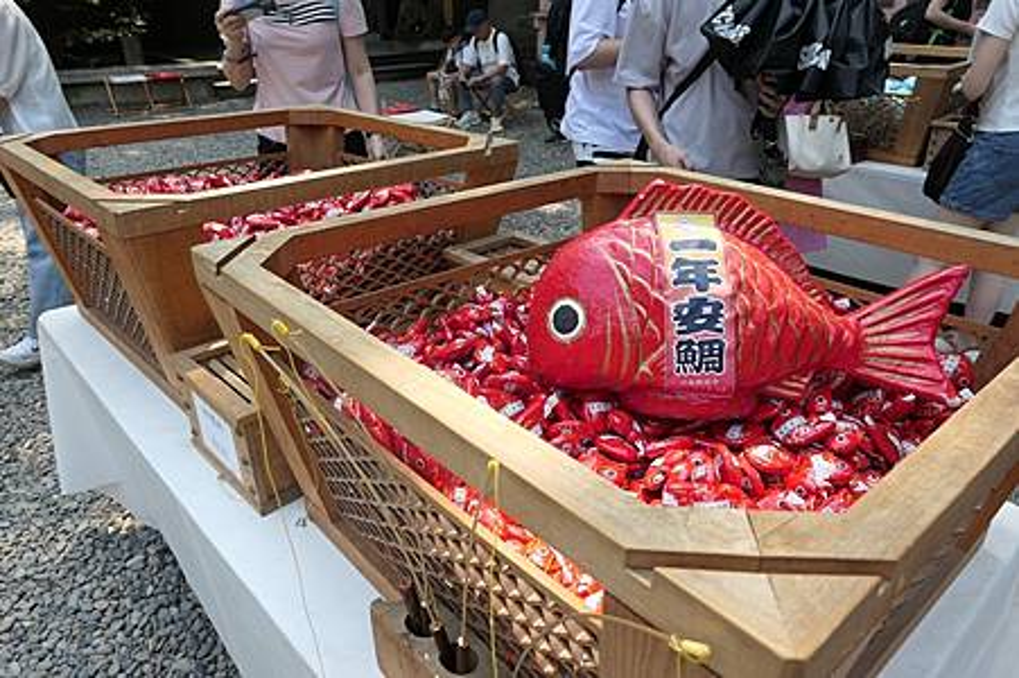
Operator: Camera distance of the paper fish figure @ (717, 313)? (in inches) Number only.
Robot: 44.5
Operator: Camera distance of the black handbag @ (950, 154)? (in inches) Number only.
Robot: 95.4
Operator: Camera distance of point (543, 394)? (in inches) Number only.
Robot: 48.9
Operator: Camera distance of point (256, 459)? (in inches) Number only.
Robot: 49.1
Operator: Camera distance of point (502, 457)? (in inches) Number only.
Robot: 31.0
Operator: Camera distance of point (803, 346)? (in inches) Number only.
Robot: 46.3
